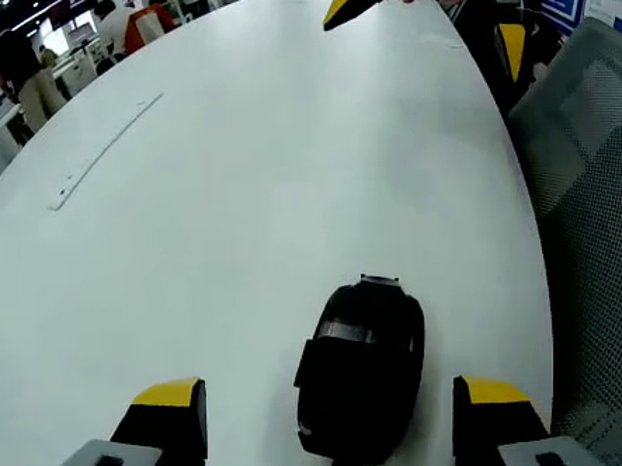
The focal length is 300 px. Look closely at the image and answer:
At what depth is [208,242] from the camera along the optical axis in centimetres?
24.7

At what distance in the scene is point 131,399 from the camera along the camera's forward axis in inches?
6.75

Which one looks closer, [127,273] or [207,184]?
[127,273]

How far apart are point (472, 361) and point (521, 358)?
37mm

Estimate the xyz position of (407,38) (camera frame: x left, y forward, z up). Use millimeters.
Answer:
(-185, 491, 401)

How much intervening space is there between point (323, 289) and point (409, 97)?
0.277 metres

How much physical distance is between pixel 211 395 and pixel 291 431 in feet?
0.193

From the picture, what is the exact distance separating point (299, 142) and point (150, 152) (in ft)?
0.724

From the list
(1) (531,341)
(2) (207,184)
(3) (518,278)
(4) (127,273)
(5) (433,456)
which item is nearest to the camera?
(5) (433,456)

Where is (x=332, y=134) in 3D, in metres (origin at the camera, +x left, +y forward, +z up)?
(-0.021, 0.308, 0.106)

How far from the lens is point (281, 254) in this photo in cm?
22.6

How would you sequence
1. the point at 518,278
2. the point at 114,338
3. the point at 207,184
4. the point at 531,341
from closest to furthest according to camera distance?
the point at 531,341
the point at 518,278
the point at 114,338
the point at 207,184

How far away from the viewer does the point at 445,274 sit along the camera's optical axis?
0.193 m

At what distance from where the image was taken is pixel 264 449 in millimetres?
144

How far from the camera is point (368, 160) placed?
0.273m

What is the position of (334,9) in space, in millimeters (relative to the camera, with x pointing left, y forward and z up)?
(-15, 215, 204)

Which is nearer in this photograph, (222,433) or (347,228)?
(222,433)

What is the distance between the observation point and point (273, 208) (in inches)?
10.07

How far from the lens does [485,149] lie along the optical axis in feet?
0.859

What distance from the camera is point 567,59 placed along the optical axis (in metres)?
0.194

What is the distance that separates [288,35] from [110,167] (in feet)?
1.596

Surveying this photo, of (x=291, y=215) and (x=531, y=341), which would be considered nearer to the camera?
(x=531, y=341)

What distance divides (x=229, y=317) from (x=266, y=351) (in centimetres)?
3.8
